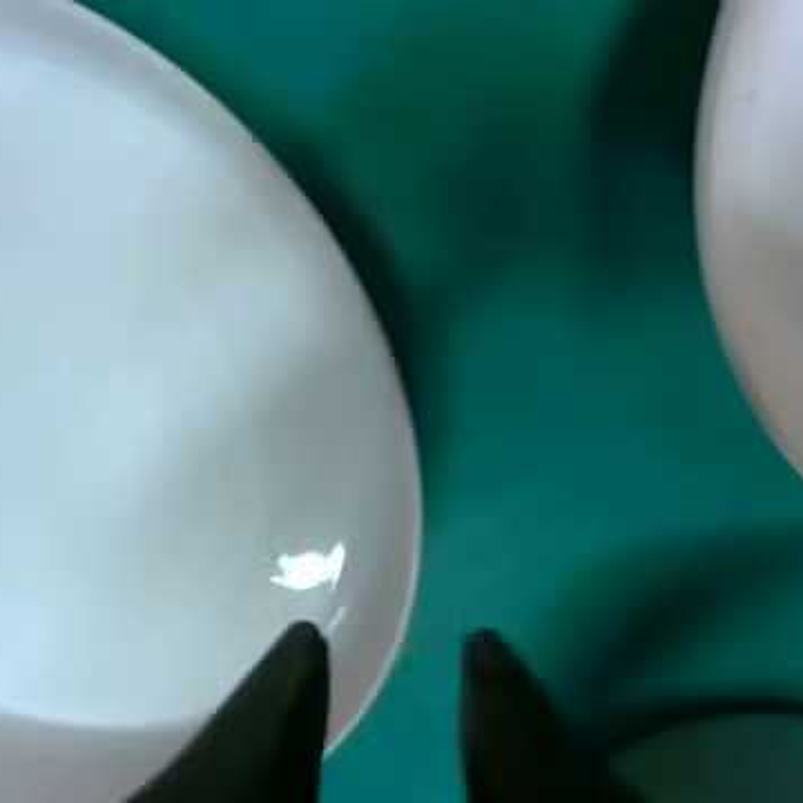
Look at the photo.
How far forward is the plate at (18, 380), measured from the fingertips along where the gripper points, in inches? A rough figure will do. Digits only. 3
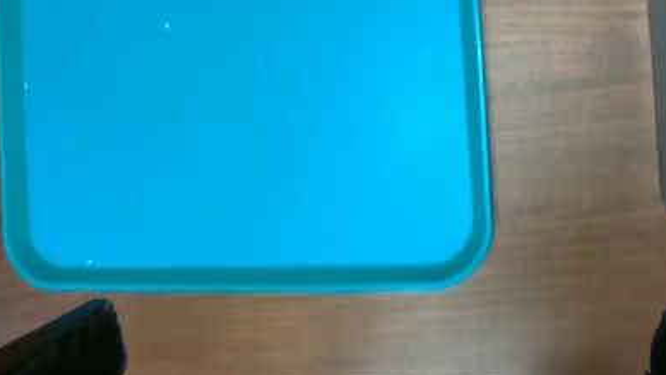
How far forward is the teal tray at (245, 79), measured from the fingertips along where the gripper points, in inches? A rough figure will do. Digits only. 13
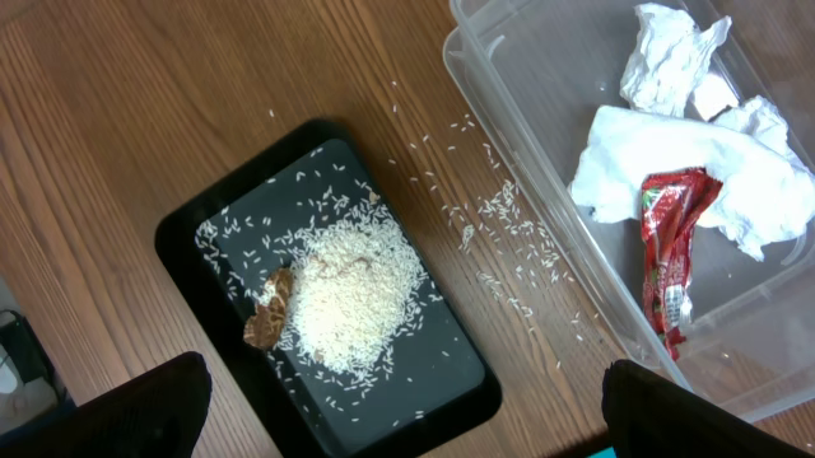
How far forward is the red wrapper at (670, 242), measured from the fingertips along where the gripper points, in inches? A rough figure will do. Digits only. 8
